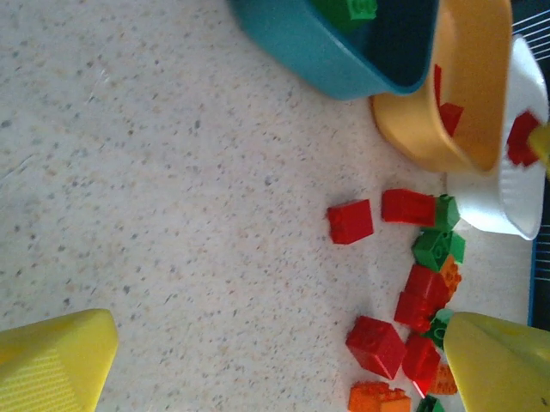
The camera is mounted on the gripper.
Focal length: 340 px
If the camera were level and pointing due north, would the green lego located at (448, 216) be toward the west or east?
east
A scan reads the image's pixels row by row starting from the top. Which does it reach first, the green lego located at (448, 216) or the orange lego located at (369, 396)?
the green lego
